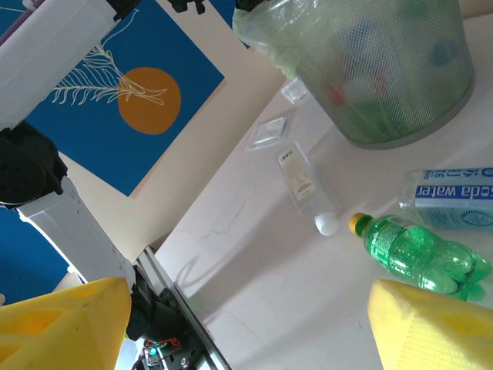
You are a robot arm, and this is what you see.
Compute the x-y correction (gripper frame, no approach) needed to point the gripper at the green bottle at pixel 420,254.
right by 17.0 cm; down by 12.3 cm
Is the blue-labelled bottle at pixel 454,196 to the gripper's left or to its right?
right
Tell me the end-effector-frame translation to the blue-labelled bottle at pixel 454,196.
right by 21.2 cm; down by 7.7 cm; forward by 20.3 cm
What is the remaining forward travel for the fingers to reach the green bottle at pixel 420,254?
roughly 16.7 cm
